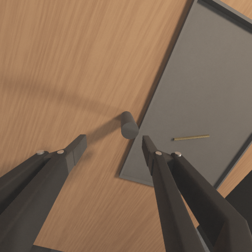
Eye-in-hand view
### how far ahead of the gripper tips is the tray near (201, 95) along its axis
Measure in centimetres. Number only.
7.5

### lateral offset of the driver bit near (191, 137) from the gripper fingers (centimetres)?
13.0 right

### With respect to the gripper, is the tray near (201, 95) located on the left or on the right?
right

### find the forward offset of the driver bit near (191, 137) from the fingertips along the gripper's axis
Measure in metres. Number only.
0.068

